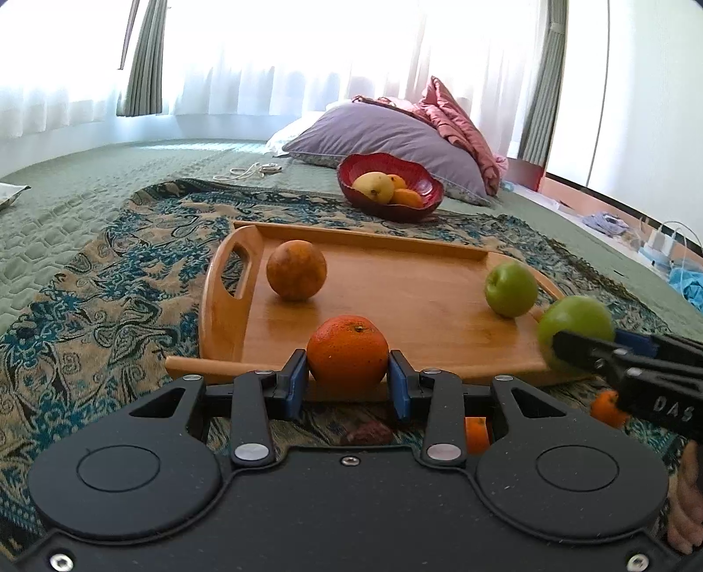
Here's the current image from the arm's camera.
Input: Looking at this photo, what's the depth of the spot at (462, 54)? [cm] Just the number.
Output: 141.3
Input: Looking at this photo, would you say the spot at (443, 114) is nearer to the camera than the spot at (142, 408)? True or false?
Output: false
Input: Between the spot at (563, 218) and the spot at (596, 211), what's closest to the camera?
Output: spot at (563, 218)
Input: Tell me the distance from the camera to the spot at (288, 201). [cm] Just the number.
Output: 56.1
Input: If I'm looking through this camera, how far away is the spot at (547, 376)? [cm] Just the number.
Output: 21.9
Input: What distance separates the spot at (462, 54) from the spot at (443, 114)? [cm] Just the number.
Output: 70.8
